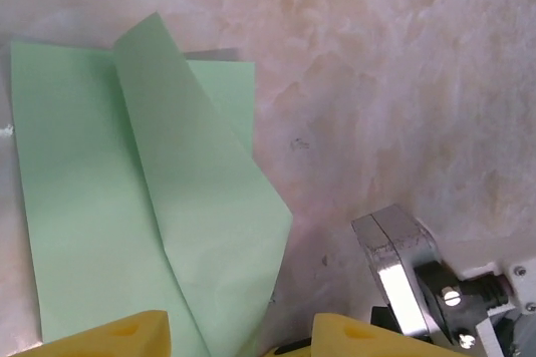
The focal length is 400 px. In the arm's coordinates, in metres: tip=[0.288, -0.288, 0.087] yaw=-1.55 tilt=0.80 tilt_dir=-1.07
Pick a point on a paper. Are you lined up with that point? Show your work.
Paper: pixel (102, 266)
Spot straight below the gripper: (112, 261)
Error right in the picture ~ -0.004 m
Error up in the picture ~ -0.001 m
Picture right, in the arm's axes = (cos(yaw), sin(yaw)) = (cos(-1.55), sin(-1.55)) = (0.021, -1.000)
Picture up, in the arm's axes = (-sin(yaw), cos(yaw)) = (1.000, 0.021)
Move = error right * picture right + error up * picture up = -0.004 * (0.021, -1.000) + (-0.001) * (1.000, 0.021) = (-0.001, 0.004) m
Target = tip + move = (0.288, -0.288) + (-0.001, 0.004) = (0.287, -0.284) m
Length of the move = sqrt((-0.001)**2 + 0.004**2) = 0.004 m
Lined up (within 0.02 m)? 0.004 < 0.02, so yes
